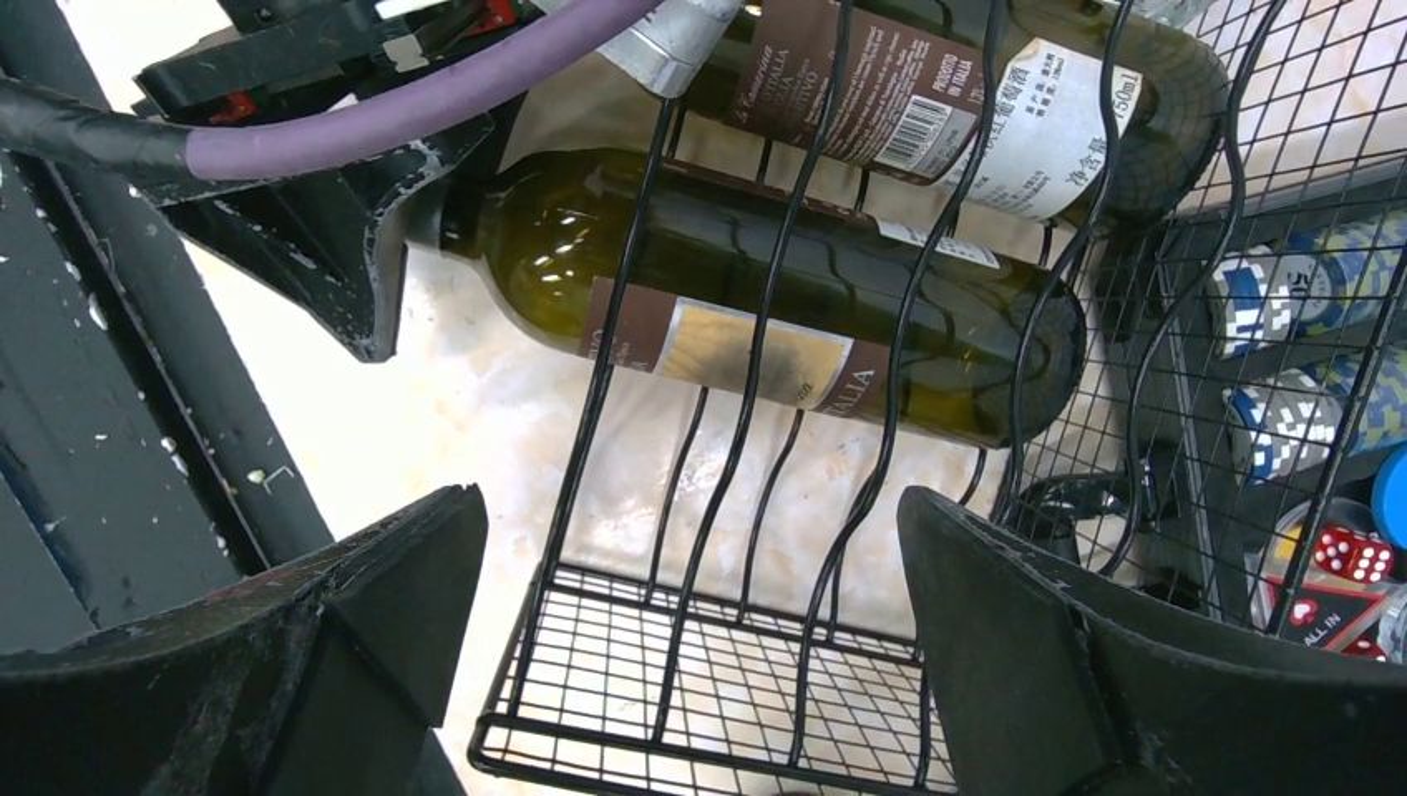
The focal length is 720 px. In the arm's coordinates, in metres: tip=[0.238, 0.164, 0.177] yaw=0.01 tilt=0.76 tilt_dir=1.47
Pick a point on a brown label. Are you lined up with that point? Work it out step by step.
Brown label: at (911, 90)
Going straight down, the gripper lands at: (650, 405)
Error right in the picture ≈ 0.078 m
Error up in the picture ≈ 0.110 m
Picture right, in the arm's axes = (cos(yaw), sin(yaw)) = (cos(0.01), sin(0.01)) = (1.000, 0.010)
Picture up, in the arm's axes = (-sin(yaw), cos(yaw)) = (-0.010, 1.000)
Move = error right · picture right + error up · picture up = 0.078 · (1.000, 0.010) + 0.110 · (-0.010, 1.000) = (0.077, 0.111) m
Target = tip + move = (0.238, 0.164) + (0.077, 0.111) = (0.315, 0.275) m
Distance to move = √(0.077² + 0.111²) = 0.135 m
Lined up (within 0.02 m)? 0.135 ≥ 0.02, so no
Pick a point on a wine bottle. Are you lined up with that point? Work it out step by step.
Wine bottle: at (535, 224)
Going straight down, the gripper lands at: (650, 405)
Error right in the picture ≈ -0.040 m
Error up in the picture ≈ 0.067 m
Picture right, in the arm's axes = (cos(yaw), sin(yaw)) = (cos(0.01), sin(0.01)) = (1.000, 0.010)
Picture up, in the arm's axes = (-sin(yaw), cos(yaw)) = (-0.010, 1.000)
Move = error right · picture right + error up · picture up = -0.040 · (1.000, 0.010) + 0.067 · (-0.010, 1.000) = (-0.041, 0.067) m
Target = tip + move = (0.238, 0.164) + (-0.041, 0.067) = (0.197, 0.231) m
Distance to move = √((-0.041)² + 0.067²) = 0.079 m
Lined up (within 0.02 m)? 0.079 ≥ 0.02, so no
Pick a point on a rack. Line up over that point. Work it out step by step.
Rack: at (691, 712)
Going straight down, the gripper lands at: (650, 405)
Error right in the picture ≈ 0.019 m
Error up in the picture ≈ -0.145 m
Picture right, in the arm's axes = (cos(yaw), sin(yaw)) = (cos(0.01), sin(0.01)) = (1.000, 0.010)
Picture up, in the arm's axes = (-sin(yaw), cos(yaw)) = (-0.010, 1.000)
Move = error right · picture right + error up · picture up = 0.019 · (1.000, 0.010) + (-0.145) · (-0.010, 1.000) = (0.020, -0.145) m
Target = tip + move = (0.238, 0.164) + (0.020, -0.145) = (0.258, 0.019) m
Distance to move = √(0.020² + (-0.145)²) = 0.146 m
Lined up before moving (within 0.02 m)? 0.146 ≥ 0.02, so no
